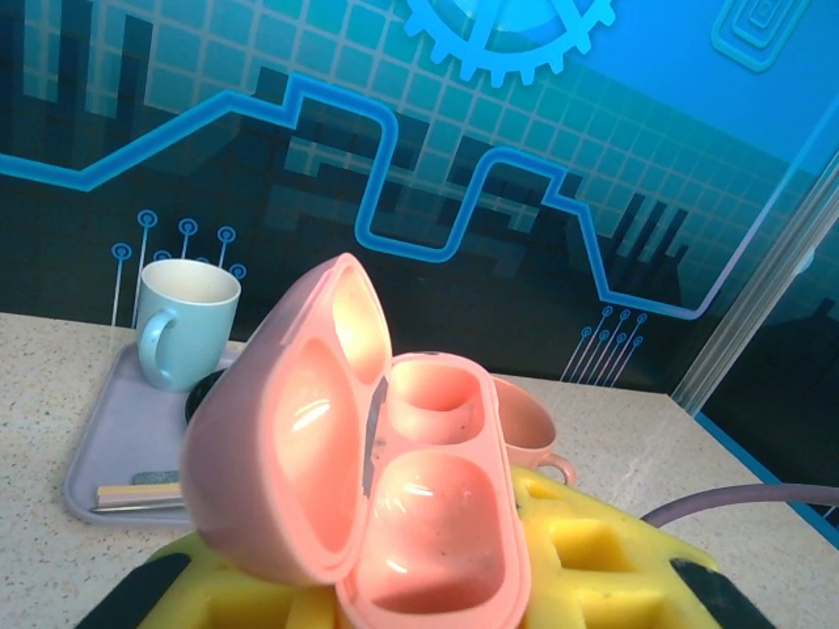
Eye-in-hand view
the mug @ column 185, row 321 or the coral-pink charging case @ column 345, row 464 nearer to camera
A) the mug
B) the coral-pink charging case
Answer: B
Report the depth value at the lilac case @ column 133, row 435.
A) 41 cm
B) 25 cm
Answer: A
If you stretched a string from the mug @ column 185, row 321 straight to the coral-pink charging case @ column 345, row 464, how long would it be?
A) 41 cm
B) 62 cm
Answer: A
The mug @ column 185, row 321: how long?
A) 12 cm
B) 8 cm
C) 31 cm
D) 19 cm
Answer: A
